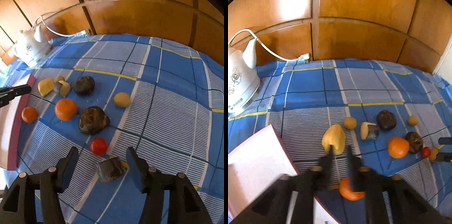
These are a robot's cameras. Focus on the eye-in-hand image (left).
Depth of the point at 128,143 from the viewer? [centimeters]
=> ~15.3 cm
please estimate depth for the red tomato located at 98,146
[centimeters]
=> ~13.9 cm
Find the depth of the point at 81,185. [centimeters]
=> ~13.0 cm
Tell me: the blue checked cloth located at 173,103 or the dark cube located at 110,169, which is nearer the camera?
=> the dark cube
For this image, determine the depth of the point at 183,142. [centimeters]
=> ~13.7 cm
